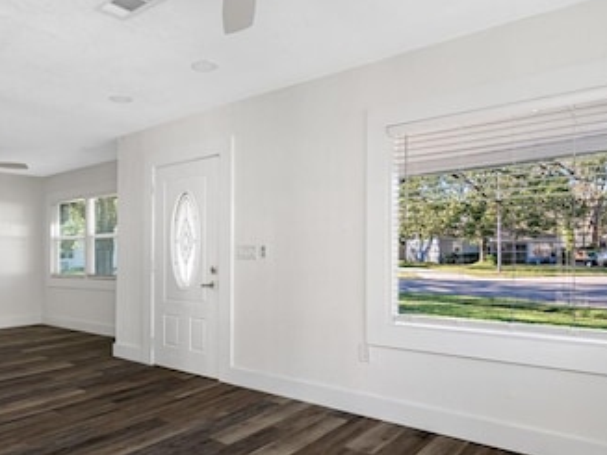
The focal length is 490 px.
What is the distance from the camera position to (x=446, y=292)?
12.3ft

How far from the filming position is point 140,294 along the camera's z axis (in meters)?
5.43

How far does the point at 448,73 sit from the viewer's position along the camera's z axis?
144 inches

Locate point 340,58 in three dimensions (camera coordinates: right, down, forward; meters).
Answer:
(0.24, -1.24, 3.82)

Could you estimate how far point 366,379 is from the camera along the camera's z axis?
3.80 metres

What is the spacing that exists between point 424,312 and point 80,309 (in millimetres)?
5865

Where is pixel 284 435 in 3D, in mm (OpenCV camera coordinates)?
(-145, 1452, 3311)

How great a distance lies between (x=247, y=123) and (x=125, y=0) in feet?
6.49

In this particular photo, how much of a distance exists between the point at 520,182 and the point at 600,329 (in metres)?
1.02

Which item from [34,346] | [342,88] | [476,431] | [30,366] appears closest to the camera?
[476,431]

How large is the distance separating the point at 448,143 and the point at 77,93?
3082 millimetres

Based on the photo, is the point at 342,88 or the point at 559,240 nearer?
the point at 559,240

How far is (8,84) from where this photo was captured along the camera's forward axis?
3758mm

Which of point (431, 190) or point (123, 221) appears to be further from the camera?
point (123, 221)

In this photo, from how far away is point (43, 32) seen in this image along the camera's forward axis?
9.68 ft

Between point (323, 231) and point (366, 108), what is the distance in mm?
998

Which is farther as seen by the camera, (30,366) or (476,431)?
(30,366)

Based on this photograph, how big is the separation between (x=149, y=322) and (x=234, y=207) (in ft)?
5.91

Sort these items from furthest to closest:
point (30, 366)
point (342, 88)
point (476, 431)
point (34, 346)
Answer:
point (34, 346) > point (30, 366) > point (342, 88) > point (476, 431)

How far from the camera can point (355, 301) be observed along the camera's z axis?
387 cm

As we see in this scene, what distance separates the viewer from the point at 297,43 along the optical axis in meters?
3.48

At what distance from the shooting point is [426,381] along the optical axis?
359 centimetres

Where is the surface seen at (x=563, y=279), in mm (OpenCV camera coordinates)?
(1590, 346, 3382)
